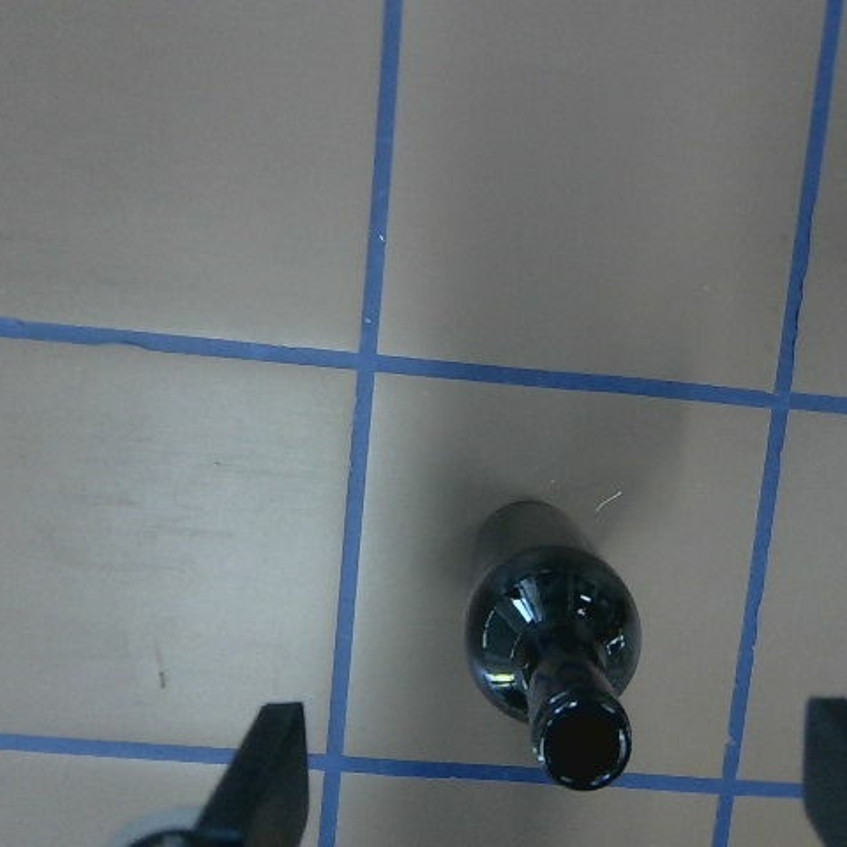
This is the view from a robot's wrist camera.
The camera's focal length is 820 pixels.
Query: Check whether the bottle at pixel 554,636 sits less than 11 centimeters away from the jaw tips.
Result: No
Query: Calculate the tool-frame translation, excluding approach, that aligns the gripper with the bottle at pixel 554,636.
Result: 1.3 centimeters right; 3.7 centimeters down
